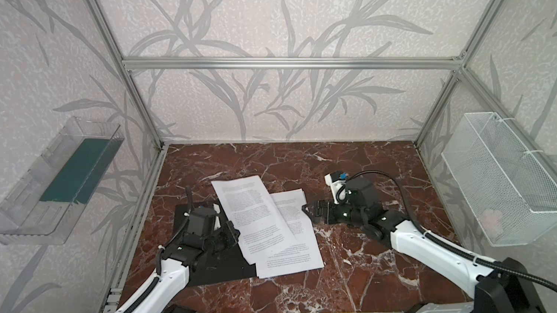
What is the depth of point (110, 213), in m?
0.935
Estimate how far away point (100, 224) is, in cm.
88.5
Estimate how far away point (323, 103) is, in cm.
113.5
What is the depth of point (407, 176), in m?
1.124
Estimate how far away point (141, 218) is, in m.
1.021
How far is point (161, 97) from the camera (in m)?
1.091
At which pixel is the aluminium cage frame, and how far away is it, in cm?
(116, 312), 45.5 cm
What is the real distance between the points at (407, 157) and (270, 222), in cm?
68.0
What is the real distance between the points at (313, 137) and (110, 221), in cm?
86.9
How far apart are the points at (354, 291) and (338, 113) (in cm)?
69.7
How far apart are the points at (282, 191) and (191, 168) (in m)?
0.396
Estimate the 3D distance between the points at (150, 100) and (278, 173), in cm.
59.5
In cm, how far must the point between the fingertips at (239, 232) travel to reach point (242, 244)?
3.8
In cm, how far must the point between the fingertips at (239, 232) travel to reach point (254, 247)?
6.9
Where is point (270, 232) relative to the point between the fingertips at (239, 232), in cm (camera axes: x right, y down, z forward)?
9.4, 1.7, 6.9
